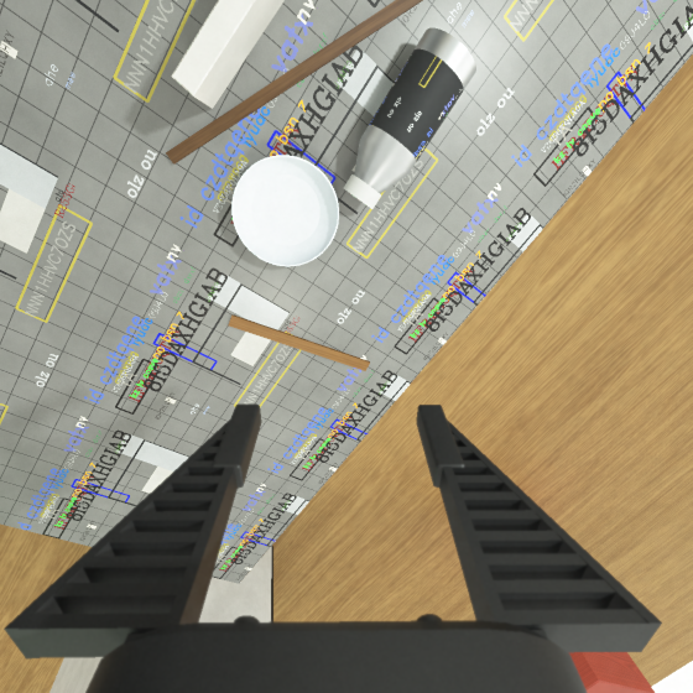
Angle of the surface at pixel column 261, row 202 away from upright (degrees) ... 90°
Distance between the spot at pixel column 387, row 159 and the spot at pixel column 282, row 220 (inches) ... 4.1 inches
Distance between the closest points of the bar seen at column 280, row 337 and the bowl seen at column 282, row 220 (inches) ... 2.8 inches
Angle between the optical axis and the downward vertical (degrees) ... 29°
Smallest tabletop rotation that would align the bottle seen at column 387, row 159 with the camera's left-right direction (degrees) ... 56°
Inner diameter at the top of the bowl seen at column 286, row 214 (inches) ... 3.4 inches
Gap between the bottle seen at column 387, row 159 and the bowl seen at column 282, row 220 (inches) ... 0.3 inches
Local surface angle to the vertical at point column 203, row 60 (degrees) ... 90°
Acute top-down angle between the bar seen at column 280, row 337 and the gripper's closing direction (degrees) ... 24°
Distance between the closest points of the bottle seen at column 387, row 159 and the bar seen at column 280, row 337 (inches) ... 5.8 inches
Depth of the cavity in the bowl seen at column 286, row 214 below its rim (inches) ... 0.7 inches
